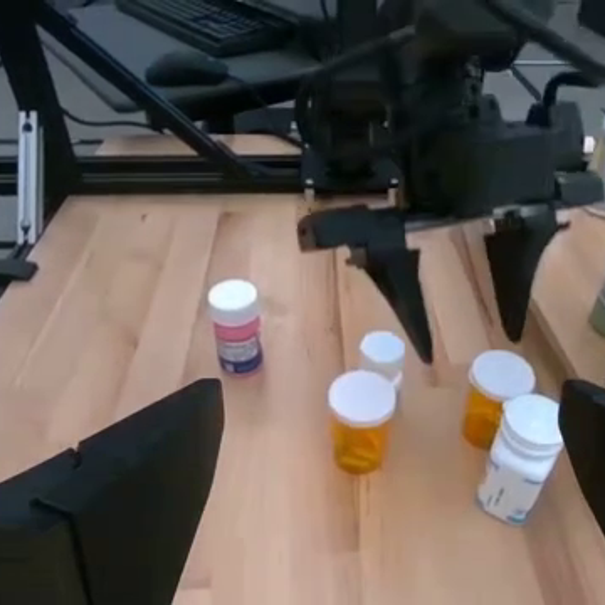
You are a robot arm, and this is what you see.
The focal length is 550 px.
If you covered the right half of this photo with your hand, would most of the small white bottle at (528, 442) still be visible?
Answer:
No
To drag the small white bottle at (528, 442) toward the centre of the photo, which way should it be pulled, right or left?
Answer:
Left
